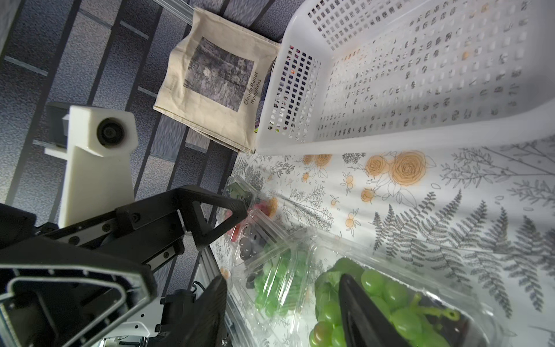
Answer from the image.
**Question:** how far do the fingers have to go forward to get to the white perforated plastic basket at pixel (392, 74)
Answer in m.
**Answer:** The white perforated plastic basket at pixel (392, 74) is 0.245 meters ahead.

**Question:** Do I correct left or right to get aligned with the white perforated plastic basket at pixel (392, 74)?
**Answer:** right

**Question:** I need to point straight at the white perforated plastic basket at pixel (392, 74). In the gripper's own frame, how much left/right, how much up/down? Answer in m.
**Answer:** To center the white perforated plastic basket at pixel (392, 74) on the tool axis, the gripper moves 0.157 meters to the right and 0.084 meters up.

